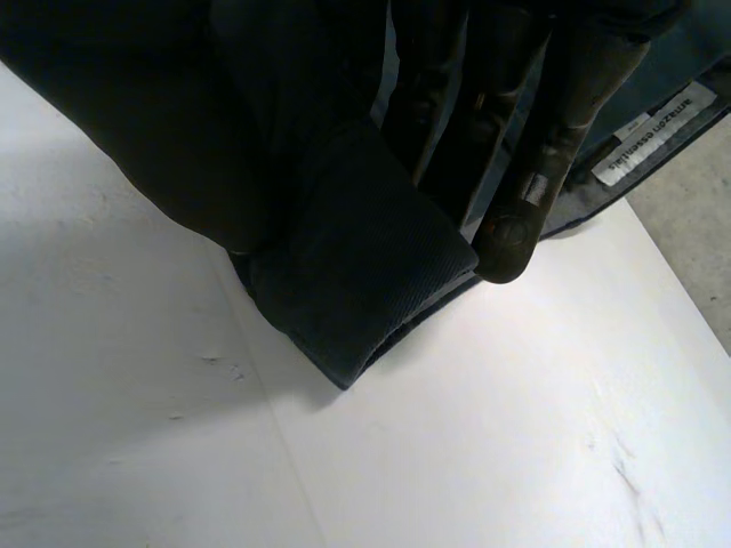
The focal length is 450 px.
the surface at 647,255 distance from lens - 45.6 centimeters
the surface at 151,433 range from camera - 9.2 centimeters
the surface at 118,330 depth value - 9.8 centimeters
